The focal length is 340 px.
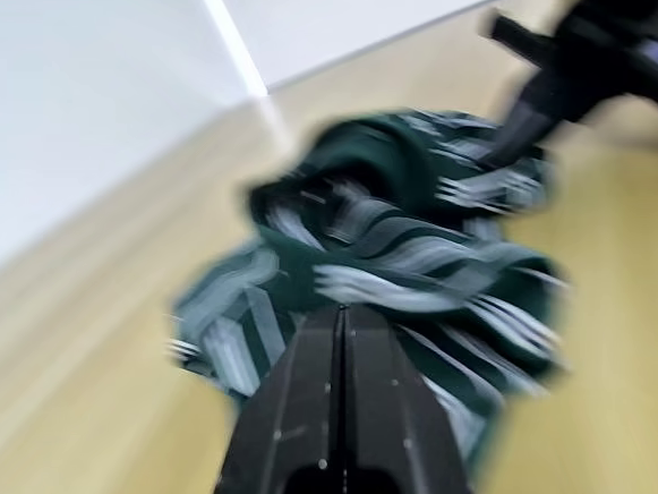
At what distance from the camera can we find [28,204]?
0.535 metres

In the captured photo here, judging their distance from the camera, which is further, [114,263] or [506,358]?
[114,263]

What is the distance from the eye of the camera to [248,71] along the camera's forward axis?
35.59 inches

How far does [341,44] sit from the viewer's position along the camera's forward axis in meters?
0.839

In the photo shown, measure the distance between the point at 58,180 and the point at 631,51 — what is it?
2.307 ft

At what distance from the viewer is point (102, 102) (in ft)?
2.067

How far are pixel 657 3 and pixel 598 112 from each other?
0.051 metres

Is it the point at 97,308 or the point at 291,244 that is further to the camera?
the point at 97,308

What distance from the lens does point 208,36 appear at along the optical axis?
823 mm

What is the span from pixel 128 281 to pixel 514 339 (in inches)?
13.42

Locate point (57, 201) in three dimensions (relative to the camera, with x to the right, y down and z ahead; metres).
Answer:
(-0.435, -0.072, 0.566)

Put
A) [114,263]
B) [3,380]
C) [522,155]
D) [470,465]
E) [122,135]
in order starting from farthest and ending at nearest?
1. [122,135]
2. [114,263]
3. [3,380]
4. [522,155]
5. [470,465]

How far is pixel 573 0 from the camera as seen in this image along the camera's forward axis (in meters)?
0.174

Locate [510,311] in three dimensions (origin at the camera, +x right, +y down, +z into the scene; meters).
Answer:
(0.064, 0.023, 0.118)

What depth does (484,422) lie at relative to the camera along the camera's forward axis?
105 millimetres

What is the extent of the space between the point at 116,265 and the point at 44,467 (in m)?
0.236

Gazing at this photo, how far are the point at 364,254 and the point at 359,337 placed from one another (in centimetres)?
9.1

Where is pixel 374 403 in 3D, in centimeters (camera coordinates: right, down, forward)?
(0.8, 2.8, 5.9)

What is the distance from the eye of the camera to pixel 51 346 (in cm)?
29.3

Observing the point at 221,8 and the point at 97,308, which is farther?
the point at 221,8

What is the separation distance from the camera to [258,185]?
0.577 ft

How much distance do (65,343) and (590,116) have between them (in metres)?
0.406

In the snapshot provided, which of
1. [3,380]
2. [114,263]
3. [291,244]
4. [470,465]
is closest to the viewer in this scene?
[470,465]
